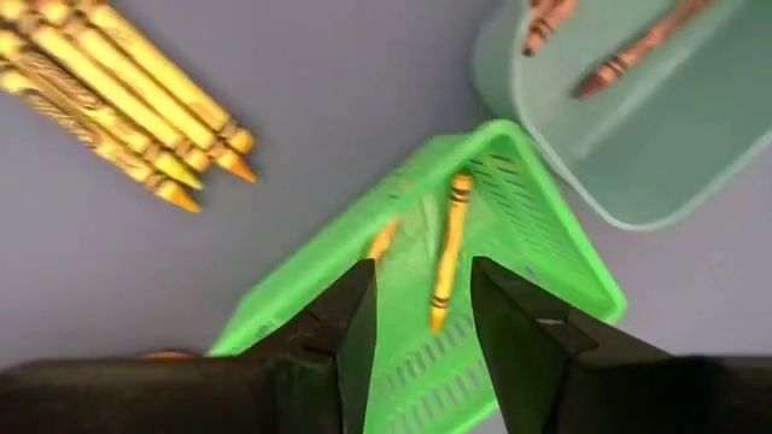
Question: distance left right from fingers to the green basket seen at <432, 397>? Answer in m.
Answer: 0.012 m right

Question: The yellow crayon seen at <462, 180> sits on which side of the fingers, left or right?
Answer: right

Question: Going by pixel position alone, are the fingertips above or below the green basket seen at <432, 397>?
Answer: above

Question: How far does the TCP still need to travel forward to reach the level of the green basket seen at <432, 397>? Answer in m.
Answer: roughly 0.058 m

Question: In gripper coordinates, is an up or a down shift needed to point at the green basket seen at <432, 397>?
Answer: down

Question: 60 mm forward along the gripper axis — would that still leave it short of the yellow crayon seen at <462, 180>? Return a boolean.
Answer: true

